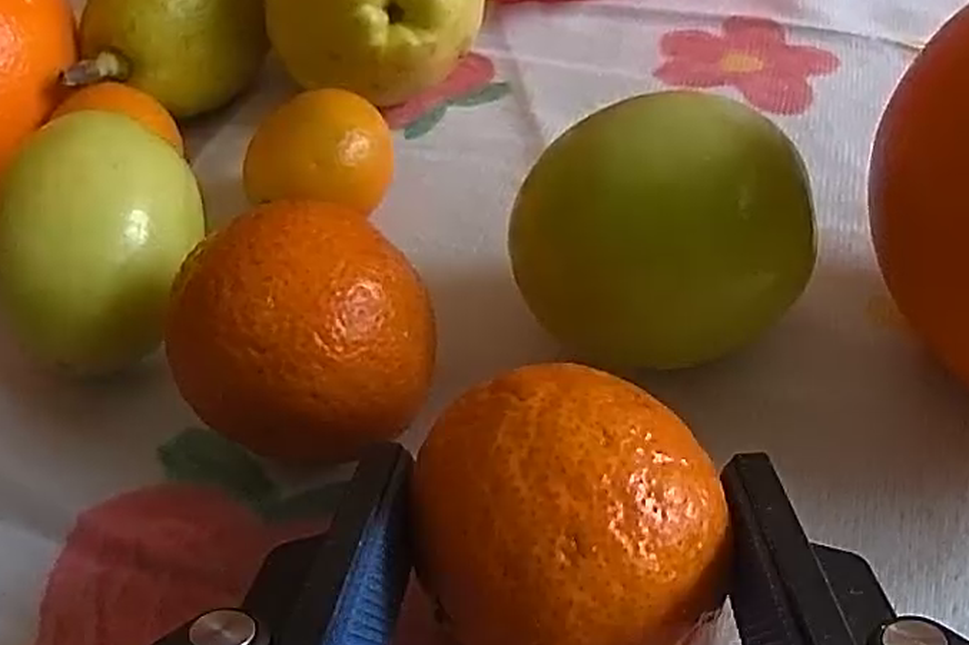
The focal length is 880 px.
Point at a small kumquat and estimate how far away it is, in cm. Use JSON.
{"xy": [318, 150], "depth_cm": 18.5}
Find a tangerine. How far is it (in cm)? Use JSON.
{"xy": [571, 532], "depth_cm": 9.3}
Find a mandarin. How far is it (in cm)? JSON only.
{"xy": [299, 329], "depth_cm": 12.6}
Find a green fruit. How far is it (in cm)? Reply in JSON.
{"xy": [92, 239], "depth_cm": 14.6}
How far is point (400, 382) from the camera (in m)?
0.136
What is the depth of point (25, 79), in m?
0.185
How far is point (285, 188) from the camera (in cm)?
18.3
